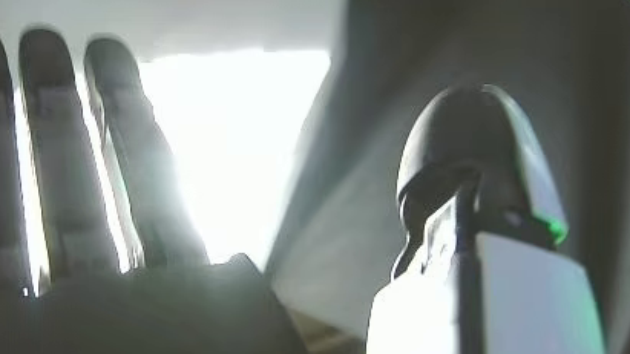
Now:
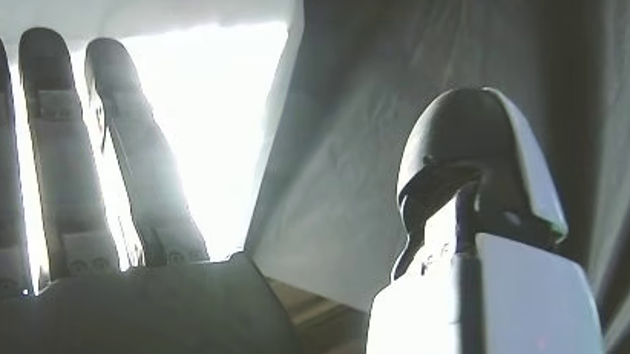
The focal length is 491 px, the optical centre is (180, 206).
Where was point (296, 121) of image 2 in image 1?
[328, 149]
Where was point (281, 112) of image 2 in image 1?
[314, 139]
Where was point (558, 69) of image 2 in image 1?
[597, 117]
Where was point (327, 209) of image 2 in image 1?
[352, 238]
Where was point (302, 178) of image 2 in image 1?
[330, 206]
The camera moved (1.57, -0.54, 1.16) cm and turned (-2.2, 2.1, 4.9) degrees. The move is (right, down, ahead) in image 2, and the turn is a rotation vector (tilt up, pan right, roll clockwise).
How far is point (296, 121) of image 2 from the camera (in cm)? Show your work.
Match in image 1: (328, 149)
Lens distortion: small
Corrected for the turn = (328, 149) rotated by (2.2, -2.1, -4.9) degrees = (303, 119)
Shift in x = 303 - 296 = 7 px, too small to triangulate
Depth by eye: about 84.6 cm
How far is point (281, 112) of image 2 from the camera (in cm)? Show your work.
Match in image 1: (314, 139)
Lens distortion: small
Corrected for the turn = (314, 139) rotated by (2.2, -2.1, -4.9) degrees = (289, 110)
Shift in x = 289 - 281 = 8 px, too small to triangulate
Depth by eye: about 84.0 cm
